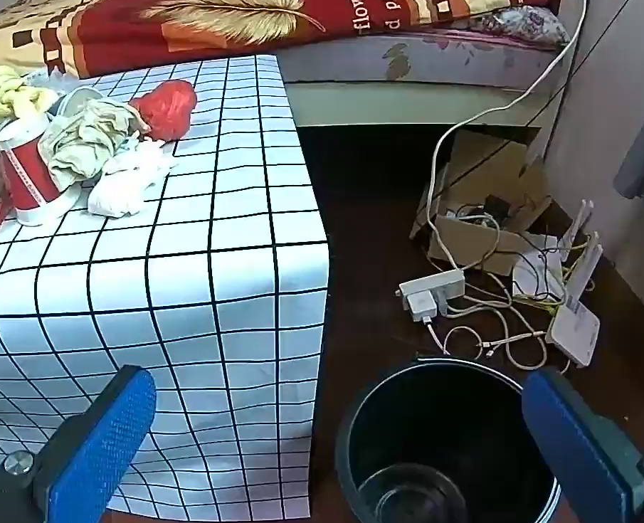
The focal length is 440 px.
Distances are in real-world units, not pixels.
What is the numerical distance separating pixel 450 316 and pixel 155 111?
654mm

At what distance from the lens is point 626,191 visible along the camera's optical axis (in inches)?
24.01

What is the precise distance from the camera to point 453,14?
751mm

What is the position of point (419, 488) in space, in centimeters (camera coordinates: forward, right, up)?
(57.0, 14.0, -33.5)

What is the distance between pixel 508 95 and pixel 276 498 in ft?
3.063

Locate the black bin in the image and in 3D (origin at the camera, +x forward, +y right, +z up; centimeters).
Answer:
[447, 465], at (56.0, 17.7, -29.4)

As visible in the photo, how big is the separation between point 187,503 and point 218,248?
419 millimetres

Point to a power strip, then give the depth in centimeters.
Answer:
(430,290), 82.1 centimeters

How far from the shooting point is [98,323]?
0.287 metres

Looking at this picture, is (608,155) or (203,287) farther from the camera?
(608,155)

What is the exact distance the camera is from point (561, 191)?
3.297 feet

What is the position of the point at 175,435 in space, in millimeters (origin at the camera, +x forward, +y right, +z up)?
(420, -156, -185)

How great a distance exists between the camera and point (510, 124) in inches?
37.46

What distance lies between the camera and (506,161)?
3.347 ft

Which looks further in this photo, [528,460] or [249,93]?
[249,93]

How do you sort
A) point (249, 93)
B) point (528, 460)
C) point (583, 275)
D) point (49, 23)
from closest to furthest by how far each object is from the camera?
point (528, 460) < point (249, 93) < point (49, 23) < point (583, 275)

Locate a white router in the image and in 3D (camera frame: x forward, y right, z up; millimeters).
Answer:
[573, 329], at (757, 495, -141)

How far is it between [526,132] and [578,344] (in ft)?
1.881

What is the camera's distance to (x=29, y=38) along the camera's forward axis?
604 millimetres

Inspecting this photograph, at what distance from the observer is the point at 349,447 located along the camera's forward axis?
1.295 ft
